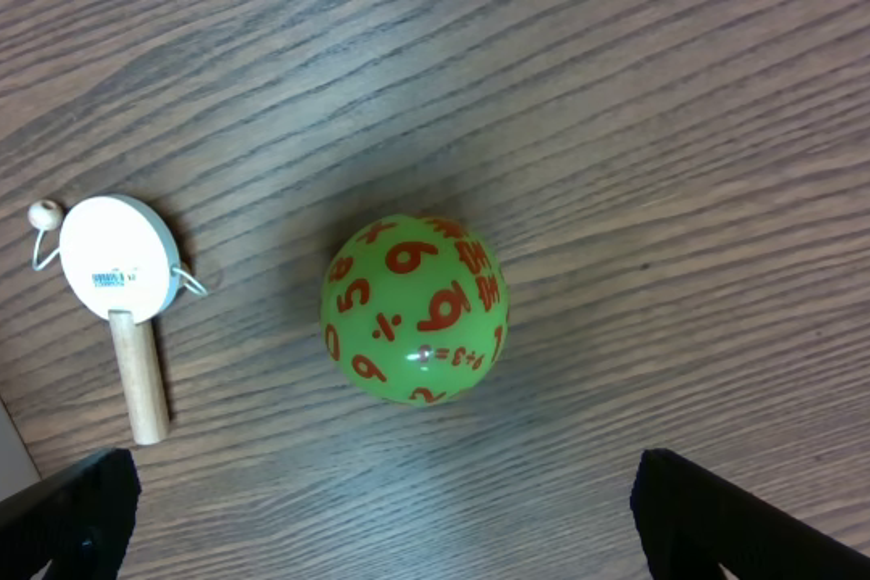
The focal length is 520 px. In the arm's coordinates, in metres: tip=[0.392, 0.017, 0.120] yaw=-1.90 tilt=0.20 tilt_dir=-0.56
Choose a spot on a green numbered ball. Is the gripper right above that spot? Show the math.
Green numbered ball: pixel (416, 289)
Where the gripper would land: (368, 354)
Offset right in the image ≈ 0.014 m
Offset up in the image ≈ 0.021 m
Image right, in the arm's axes = (cos(yaw), sin(yaw)) = (cos(-1.90), sin(-1.90)) = (-0.323, -0.946)
Image up, in the arm's axes = (-sin(yaw), cos(yaw)) = (0.946, -0.323)
Move = offset right * image right + offset up * image up = 0.014 * (-0.323, -0.946) + 0.021 * (0.946, -0.323) = (0.015, -0.020) m
New position = tip + move = (0.392, 0.017) + (0.015, -0.020) = (0.407, -0.003) m
Length of the move = sqrt(0.015^2 + (-0.020)^2) = 0.025 m
Lined up (within 0.02 m)? 0.025 >= 0.02, so no
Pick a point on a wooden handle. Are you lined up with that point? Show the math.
Wooden handle: pixel (132, 335)
Where the gripper would land: (368, 354)
Offset right in the image ≈ -0.092 m
Offset up in the image ≈ -0.010 m (as if seen from straight overhead; perspective puts the point's pixel above the landing spot)
Image right, in the arm's axes = (cos(yaw), sin(yaw)) = (cos(-1.90), sin(-1.90)) = (-0.323, -0.946)
Image up, in the arm's axes = (-sin(yaw), cos(yaw)) = (0.946, -0.323)
Move = offset right * image right + offset up * image up = -0.092 * (-0.323, -0.946) + (-0.010) * (0.946, -0.323) = (0.020, 0.090) m
New position = tip + move = (0.392, 0.017) + (0.020, 0.090) = (0.412, 0.107) m
Length of the move = sqrt(0.020^2 + 0.090^2) = 0.092 m
Lined up (within 0.02 m)? 0.092 >= 0.02, so no
